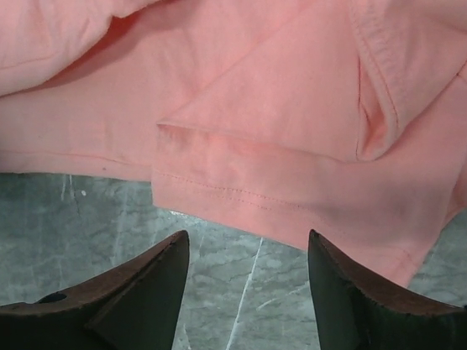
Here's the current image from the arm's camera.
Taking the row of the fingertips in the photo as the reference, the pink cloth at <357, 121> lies above it.
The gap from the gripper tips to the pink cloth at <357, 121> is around 9.0 centimetres.
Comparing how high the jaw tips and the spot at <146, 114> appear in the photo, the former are lower.
